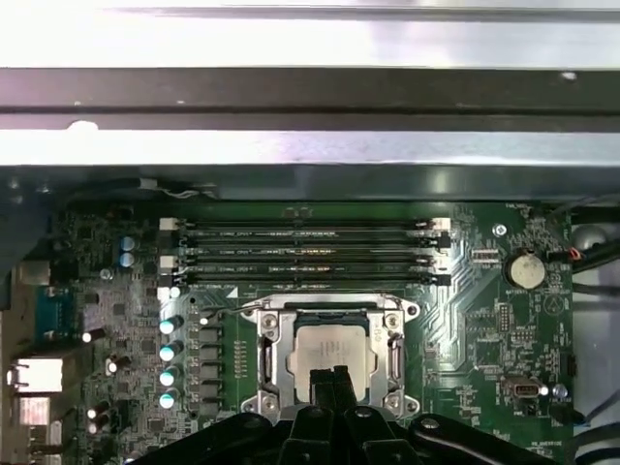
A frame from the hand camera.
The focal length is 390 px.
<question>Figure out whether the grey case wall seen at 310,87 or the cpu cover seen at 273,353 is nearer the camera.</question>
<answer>The grey case wall</answer>
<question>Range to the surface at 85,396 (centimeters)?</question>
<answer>21.8 cm</answer>
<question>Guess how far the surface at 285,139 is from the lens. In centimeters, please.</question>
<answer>7.3 cm</answer>
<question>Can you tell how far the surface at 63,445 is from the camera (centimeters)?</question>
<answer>20.5 cm</answer>
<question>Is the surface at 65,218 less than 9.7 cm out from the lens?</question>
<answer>No</answer>
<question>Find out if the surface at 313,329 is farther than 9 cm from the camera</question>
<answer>Yes</answer>
